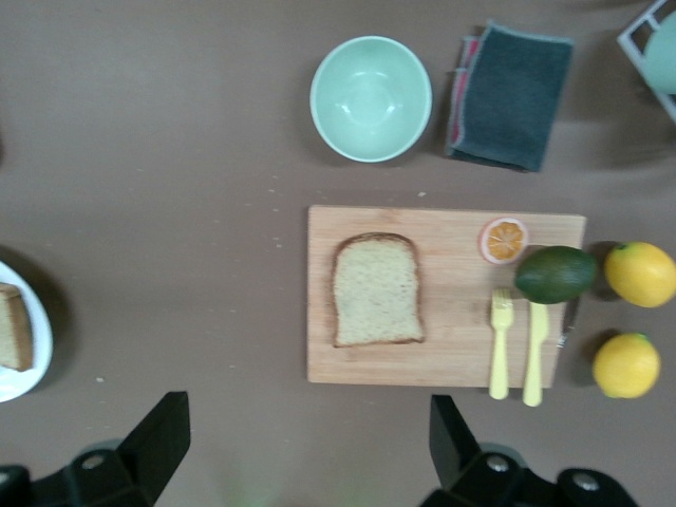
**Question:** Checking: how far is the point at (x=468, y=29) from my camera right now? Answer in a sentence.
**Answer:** The camera sees the point at (x=468, y=29) at a depth of 43.9 centimeters.

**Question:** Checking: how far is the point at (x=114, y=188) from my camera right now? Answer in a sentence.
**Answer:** The camera sees the point at (x=114, y=188) at a depth of 49.0 centimeters.

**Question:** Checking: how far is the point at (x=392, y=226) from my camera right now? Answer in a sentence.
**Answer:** The camera sees the point at (x=392, y=226) at a depth of 48.6 centimeters.

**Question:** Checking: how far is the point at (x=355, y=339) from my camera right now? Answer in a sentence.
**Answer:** The camera sees the point at (x=355, y=339) at a depth of 52.9 centimeters.

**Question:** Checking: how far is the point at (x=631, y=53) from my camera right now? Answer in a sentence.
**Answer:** The camera sees the point at (x=631, y=53) at a depth of 44.3 centimeters.

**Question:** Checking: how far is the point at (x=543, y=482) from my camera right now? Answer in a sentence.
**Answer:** The camera sees the point at (x=543, y=482) at a depth of 10.5 centimeters.

